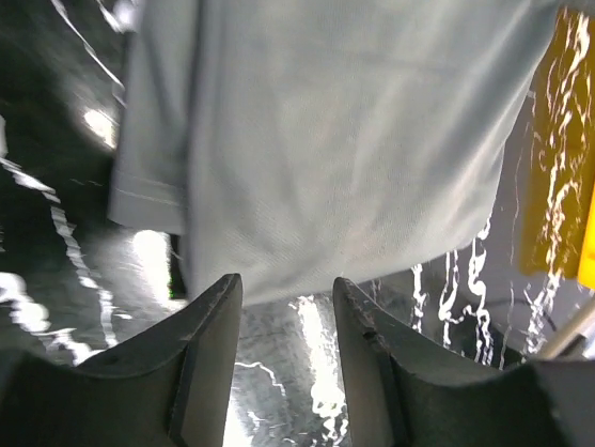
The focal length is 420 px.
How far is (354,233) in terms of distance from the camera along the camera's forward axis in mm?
203

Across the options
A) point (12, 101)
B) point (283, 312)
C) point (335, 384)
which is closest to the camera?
point (12, 101)

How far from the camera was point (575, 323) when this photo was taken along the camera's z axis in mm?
565

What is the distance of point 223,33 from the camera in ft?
0.48

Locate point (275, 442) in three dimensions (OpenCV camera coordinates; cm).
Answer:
(-1.4, 14.0, 26.1)

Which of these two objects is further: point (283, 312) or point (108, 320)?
point (283, 312)

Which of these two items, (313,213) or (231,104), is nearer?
(231,104)

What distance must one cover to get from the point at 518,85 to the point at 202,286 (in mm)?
212

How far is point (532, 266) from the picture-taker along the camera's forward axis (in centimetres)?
41.9

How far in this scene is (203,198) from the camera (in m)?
0.17

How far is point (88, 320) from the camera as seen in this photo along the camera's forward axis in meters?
0.17

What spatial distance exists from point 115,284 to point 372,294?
0.538 ft

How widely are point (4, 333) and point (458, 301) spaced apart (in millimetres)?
315

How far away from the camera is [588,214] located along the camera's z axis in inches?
18.33

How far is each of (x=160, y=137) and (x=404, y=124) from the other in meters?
0.12

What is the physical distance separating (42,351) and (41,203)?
0.197ft

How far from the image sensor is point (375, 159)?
0.20 meters

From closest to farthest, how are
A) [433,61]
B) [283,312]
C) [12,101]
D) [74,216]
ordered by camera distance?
1. [12,101]
2. [74,216]
3. [433,61]
4. [283,312]

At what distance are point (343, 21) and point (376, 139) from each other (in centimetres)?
5.3

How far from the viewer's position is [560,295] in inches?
19.46

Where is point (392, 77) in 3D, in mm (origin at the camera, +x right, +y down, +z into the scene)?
(44, -67, 194)

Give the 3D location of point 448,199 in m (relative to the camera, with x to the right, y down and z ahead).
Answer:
(0.084, -0.013, 0.234)

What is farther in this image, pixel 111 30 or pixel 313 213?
pixel 313 213
